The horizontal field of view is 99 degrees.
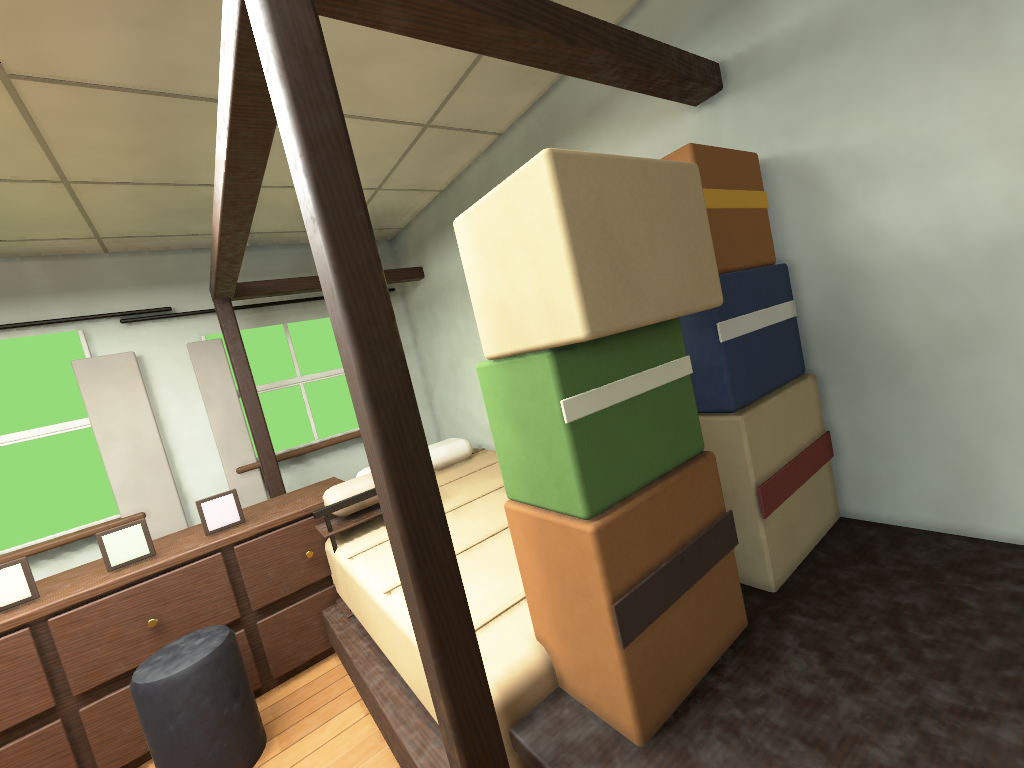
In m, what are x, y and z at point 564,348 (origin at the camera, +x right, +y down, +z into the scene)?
(0.110, -0.075, 0.915)

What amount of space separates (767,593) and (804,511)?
330 mm

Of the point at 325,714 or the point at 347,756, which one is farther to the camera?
the point at 325,714

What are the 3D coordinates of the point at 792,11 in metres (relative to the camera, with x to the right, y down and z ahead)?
(0.909, -1.208, 1.410)

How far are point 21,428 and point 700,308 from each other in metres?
3.898

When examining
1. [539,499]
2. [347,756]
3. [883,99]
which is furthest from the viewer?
[347,756]

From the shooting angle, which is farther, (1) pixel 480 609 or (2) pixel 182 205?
(2) pixel 182 205

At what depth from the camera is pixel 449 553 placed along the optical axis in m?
0.862

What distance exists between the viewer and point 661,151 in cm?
186.3

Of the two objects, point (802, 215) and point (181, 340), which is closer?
point (802, 215)

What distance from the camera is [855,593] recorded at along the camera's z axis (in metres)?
1.247

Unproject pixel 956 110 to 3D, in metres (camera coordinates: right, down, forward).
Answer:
(1.212, -0.746, 1.186)

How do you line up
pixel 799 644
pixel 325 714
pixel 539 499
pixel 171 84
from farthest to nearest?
pixel 325 714 → pixel 171 84 → pixel 799 644 → pixel 539 499

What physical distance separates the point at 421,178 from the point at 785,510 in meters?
2.832

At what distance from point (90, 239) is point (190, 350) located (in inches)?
33.32

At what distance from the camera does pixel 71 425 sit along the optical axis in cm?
281.1

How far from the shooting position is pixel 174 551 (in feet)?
6.970

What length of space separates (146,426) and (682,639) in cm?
349.7

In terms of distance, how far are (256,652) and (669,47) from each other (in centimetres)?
317.7

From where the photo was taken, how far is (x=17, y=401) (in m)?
2.697

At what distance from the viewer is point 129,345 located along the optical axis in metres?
3.019

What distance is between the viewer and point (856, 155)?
1.369 metres

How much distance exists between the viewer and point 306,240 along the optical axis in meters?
3.659
